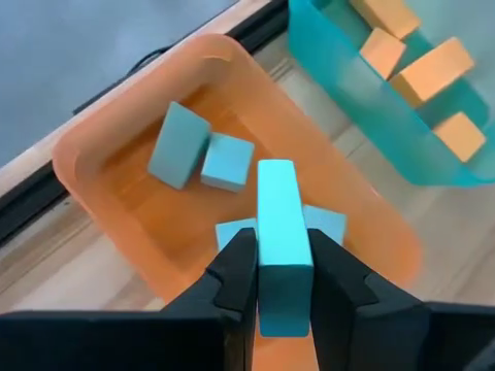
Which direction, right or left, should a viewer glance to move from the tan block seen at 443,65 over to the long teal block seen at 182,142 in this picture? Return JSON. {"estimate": "left"}
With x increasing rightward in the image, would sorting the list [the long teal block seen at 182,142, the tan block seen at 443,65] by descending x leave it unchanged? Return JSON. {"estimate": "no"}
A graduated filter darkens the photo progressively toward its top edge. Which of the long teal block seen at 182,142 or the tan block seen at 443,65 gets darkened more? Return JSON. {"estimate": "the tan block"}
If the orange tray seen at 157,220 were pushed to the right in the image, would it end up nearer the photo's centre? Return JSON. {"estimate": "yes"}
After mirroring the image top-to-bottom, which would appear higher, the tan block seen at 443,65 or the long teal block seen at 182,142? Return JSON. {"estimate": "the long teal block"}
